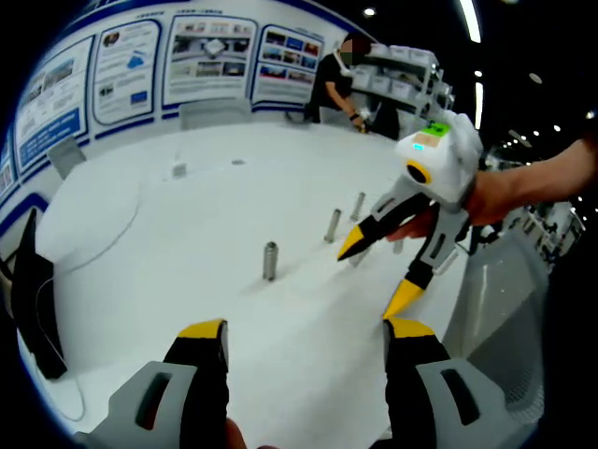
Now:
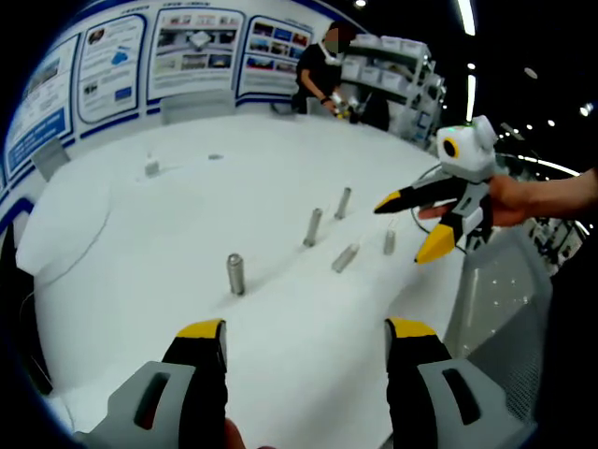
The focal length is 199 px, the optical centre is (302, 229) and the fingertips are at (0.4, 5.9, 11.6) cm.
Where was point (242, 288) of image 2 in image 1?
[273, 274]
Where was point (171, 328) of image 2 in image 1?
[192, 317]
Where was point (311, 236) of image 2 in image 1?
[331, 233]
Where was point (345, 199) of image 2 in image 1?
[359, 203]
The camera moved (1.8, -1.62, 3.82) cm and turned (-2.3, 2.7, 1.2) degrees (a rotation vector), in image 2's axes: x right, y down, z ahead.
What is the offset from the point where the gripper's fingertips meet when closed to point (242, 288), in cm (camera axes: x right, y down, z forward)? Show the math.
Match in image 1: (273, 274)
Lens distortion: too large to triangulate
Estimated depth ≈ 19.9 cm
Right of the camera ≈ -6.4 cm
Down from the camera ≈ 6.3 cm
From the fingertips = (right, down, depth) - fingertips = (-6.4, 6.3, 19.9) - (0.4, 5.9, 11.6) = (-6.8, 0.4, 8.3) cm
Between the fingers? no
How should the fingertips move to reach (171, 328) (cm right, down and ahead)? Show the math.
Match in image 1: (192, 317)
Lens distortion: too large to triangulate
Estimated depth ≈ 15.2 cm
Right of the camera ≈ -13.4 cm
Down from the camera ≈ 10.2 cm
From the fingertips = (right, down, depth) - fingertips = (-13.4, 10.2, 15.2) - (0.4, 5.9, 11.6) = (-13.8, 4.3, 3.6) cm
Between the fingers? no
